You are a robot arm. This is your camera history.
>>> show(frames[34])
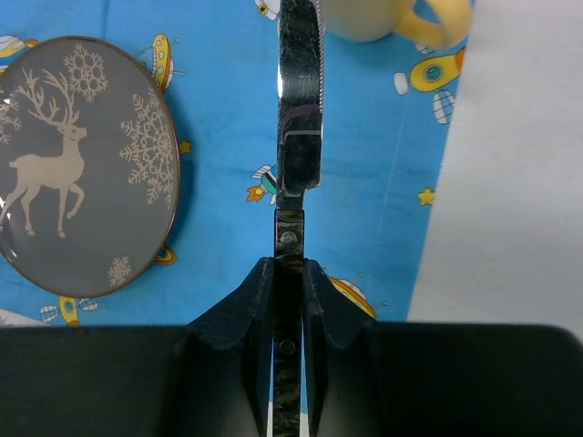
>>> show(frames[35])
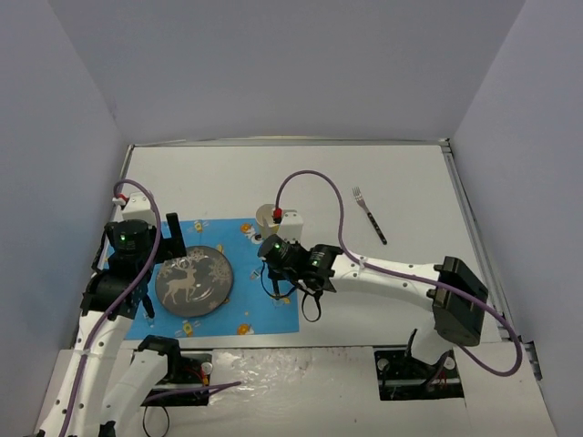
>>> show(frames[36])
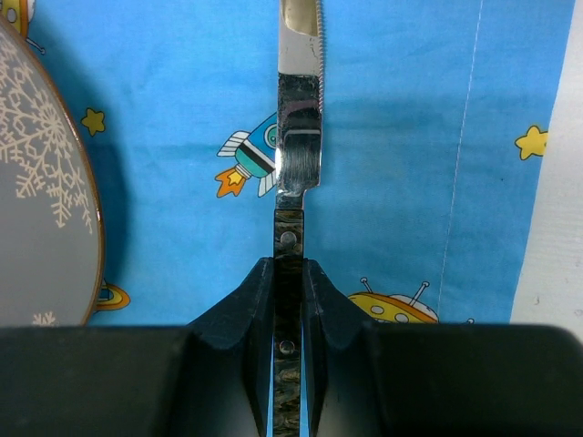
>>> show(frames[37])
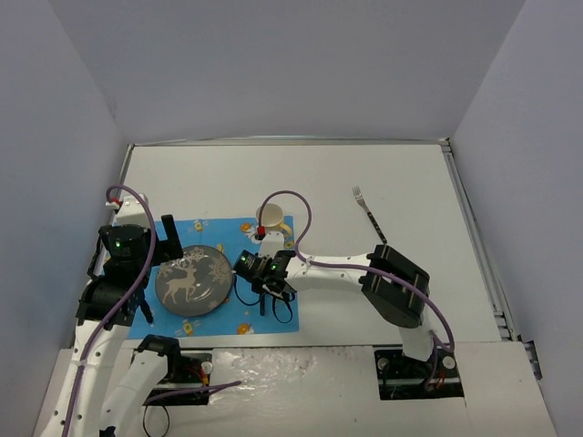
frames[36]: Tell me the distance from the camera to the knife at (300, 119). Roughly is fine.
About 13 centimetres.
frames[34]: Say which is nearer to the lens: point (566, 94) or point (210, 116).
Point (566, 94).
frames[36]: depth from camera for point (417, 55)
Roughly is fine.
About 13 centimetres.
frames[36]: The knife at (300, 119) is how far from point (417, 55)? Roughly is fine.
About 5 centimetres.
